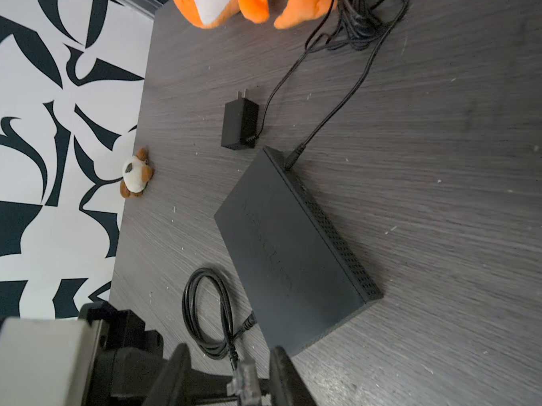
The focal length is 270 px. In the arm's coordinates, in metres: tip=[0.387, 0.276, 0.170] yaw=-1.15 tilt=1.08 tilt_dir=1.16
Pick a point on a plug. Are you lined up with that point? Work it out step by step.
Plug: at (241, 111)
Where the gripper would land if lowered vertically: (229, 359)
Error right in the picture ~ -0.120 m, after correcting for the viewing angle (in raw pixels, the point is right of the landing spot)
Error up in the picture ~ 0.195 m
Picture right, in the arm's axes = (cos(yaw), sin(yaw)) = (cos(-1.15), sin(-1.15)) = (0.408, -0.913)
Picture up, in the arm's axes = (-sin(yaw), cos(yaw)) = (0.913, 0.408)
Move = error right * picture right + error up * picture up = -0.120 * (0.408, -0.913) + 0.195 * (0.913, 0.408) = (0.129, 0.189) m
New position = tip + move = (0.387, 0.276) + (0.129, 0.189) = (0.516, 0.465) m
Distance to move = sqrt(0.129**2 + 0.189**2) = 0.229 m
Lined up (within 0.02 m)? 0.229 >= 0.02, so no
